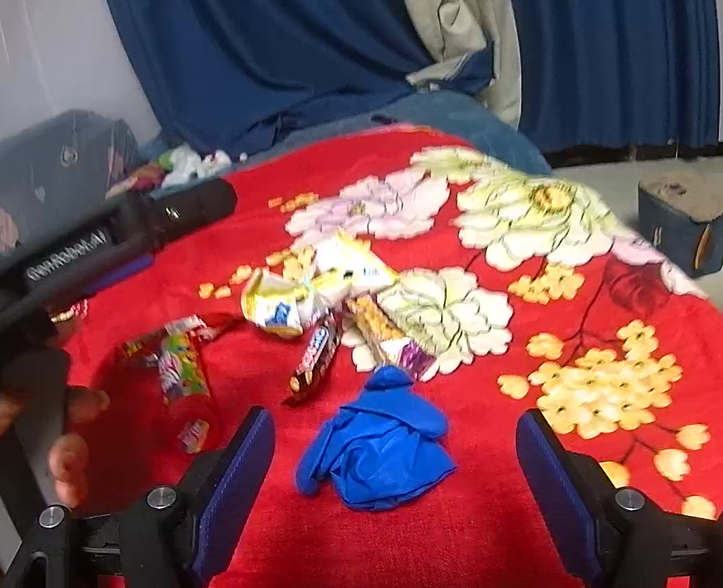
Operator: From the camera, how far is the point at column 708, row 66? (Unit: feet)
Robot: roughly 3.9 feet
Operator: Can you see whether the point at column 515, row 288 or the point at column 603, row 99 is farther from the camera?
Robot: the point at column 603, row 99
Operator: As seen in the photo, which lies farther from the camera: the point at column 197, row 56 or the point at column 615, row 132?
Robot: the point at column 615, row 132
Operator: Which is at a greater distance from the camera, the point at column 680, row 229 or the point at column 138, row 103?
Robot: the point at column 138, row 103
